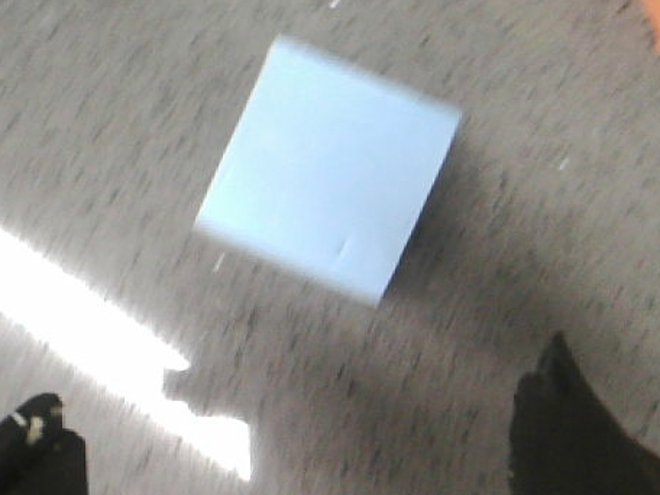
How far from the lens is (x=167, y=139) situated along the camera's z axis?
0.861 ft

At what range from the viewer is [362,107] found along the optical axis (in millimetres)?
207

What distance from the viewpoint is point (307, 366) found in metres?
0.261

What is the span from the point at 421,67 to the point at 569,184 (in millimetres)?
70

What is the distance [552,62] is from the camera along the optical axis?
276 mm

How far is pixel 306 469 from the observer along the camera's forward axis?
0.849 ft

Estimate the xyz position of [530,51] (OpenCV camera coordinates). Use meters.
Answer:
(0.075, -0.074, 0.276)

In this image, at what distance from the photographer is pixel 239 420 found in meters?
0.258

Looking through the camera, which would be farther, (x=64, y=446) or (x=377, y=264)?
(x=377, y=264)

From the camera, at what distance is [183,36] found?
0.872 ft

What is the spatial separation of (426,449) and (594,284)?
8.7 centimetres

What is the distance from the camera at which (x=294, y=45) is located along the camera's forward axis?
10.58 inches

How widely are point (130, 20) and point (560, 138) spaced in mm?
167

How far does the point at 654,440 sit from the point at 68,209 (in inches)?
9.04

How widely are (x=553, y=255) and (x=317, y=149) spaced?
0.113 m

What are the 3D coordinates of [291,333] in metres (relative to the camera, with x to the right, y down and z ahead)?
(-0.014, 0.032, 0.261)

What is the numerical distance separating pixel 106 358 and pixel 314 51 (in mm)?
138

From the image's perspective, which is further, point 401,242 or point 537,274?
point 537,274

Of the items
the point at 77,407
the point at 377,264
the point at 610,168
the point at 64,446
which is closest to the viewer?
the point at 64,446

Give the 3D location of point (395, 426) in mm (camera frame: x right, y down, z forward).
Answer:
(24, 65, 262)

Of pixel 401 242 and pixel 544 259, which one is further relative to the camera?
pixel 544 259

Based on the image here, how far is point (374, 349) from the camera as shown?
0.264 metres

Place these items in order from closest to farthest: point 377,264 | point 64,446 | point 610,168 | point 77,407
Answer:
point 64,446, point 377,264, point 77,407, point 610,168
